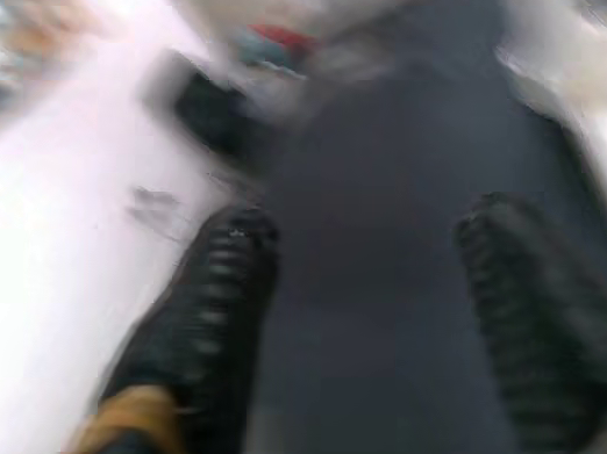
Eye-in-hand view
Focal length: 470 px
Q1. Give me the range from the camera to the spot at <541, 314>. In m, please.
A1. The spot at <541, 314> sits about 0.067 meters away.

Q2. How far is the spot at <545, 300> away from the spot at <538, 287> (m)?
A2. Somewhere around 0.002 meters.

Q3. What's the camera depth reading for the spot at <545, 300> (m)?
A3. 0.066 meters.

Q4. How far away from the viewer does the spot at <138, 417> sit (m)?
A4. Close to 0.071 meters.

Q5. What's the z-distance of the spot at <554, 305> from the camera (m)?
A5. Approximately 0.065 meters.

